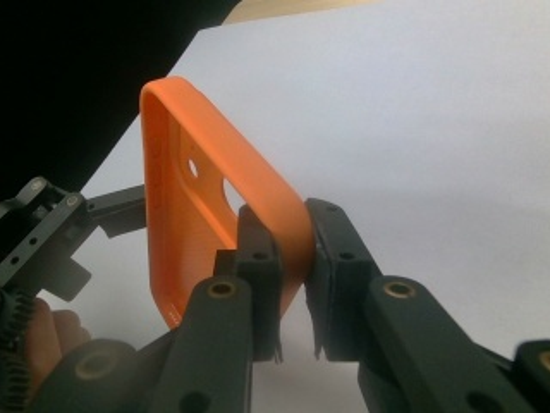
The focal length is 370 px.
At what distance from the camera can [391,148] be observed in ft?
0.92

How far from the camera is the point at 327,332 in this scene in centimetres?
7.7

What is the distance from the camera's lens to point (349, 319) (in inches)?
3.01

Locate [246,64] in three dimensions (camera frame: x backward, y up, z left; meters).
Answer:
(-0.450, 0.172, 0.035)

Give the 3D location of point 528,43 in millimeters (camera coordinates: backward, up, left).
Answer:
(-270, 114, -177)

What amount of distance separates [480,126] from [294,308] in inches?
6.83

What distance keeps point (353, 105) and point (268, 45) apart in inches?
6.98

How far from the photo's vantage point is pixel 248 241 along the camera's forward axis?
0.08m

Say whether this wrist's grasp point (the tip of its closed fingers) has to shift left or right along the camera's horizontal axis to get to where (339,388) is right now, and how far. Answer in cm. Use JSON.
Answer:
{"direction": "right", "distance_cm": 3.4}

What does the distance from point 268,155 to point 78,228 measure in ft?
0.67

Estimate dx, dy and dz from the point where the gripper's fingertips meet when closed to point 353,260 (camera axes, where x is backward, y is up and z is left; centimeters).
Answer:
(3.9, -0.4, -1.3)

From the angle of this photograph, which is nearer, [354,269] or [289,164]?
[354,269]

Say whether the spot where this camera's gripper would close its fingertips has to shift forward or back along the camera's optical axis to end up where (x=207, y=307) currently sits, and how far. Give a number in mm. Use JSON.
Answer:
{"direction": "back", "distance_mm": 51}

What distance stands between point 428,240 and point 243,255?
0.618 feet

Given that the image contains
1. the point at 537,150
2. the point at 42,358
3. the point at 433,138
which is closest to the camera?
the point at 42,358

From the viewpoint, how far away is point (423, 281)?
0.728ft

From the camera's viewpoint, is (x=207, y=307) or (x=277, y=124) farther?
(x=277, y=124)

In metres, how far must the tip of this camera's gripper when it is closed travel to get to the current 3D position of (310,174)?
0.20

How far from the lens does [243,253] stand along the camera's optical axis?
74mm

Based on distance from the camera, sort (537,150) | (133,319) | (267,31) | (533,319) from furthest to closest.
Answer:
(267,31) → (133,319) → (537,150) → (533,319)

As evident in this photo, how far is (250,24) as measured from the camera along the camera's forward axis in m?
0.50

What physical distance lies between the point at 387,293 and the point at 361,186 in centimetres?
21.6

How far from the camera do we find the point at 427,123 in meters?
0.28

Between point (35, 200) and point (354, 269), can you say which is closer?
point (354, 269)

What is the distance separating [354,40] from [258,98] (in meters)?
0.11

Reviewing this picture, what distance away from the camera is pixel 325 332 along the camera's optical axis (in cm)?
7.8

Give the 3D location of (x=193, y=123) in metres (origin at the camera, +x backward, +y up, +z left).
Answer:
(-0.099, 0.022, 0.022)
